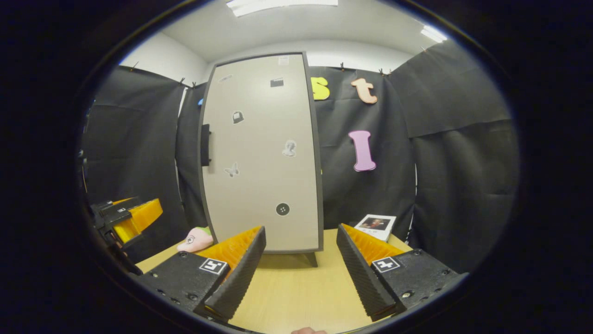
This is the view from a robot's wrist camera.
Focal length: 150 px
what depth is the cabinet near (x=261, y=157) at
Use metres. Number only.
0.359
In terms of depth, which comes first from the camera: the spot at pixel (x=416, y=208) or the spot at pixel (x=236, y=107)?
spot at pixel (x=236, y=107)
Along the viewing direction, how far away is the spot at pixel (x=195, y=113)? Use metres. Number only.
0.861
